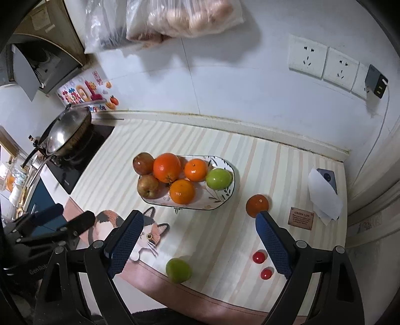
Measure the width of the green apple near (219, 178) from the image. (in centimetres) ~7 cm
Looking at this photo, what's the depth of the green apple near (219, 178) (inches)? ~14 in
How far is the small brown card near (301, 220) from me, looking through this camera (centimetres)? ~31 cm
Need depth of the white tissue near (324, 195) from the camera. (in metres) ~0.30 m
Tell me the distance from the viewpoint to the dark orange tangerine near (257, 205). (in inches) ~12 in
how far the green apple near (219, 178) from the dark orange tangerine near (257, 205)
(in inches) ~4 in
